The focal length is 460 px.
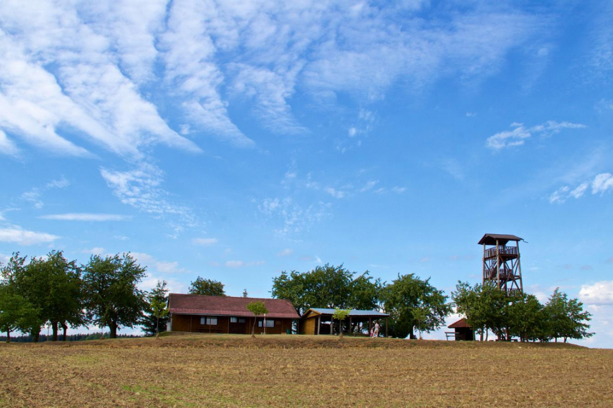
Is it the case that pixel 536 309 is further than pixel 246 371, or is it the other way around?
pixel 536 309

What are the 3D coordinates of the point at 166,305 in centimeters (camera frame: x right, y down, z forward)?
(-1434, 1046, 4759)

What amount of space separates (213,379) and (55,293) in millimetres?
33434

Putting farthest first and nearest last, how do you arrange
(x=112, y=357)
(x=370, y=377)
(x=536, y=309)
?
(x=536, y=309), (x=112, y=357), (x=370, y=377)

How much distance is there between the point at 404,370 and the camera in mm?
21625

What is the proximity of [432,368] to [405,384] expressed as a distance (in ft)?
16.8

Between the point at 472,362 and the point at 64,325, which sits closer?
the point at 472,362

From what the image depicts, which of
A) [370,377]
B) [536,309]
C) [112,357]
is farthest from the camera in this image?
[536,309]

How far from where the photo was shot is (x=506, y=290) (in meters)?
49.6

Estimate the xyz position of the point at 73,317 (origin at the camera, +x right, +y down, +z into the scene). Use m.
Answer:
(-23.82, 11.69, 47.47)

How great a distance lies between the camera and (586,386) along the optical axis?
18.2m

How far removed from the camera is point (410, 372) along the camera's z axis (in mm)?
21062

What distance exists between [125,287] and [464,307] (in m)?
35.6

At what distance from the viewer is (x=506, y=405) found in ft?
47.7

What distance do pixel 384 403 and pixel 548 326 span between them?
3536cm

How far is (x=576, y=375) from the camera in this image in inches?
824

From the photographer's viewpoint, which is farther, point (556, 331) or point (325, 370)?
point (556, 331)

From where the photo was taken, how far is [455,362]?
24.8 m

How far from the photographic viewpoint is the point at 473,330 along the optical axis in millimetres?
47812

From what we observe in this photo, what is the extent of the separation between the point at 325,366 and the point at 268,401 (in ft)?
27.7

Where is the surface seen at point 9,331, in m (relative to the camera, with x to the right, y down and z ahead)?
(-25.54, 11.00, 39.88)

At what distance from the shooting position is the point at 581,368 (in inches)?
913

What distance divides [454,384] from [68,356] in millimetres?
19007
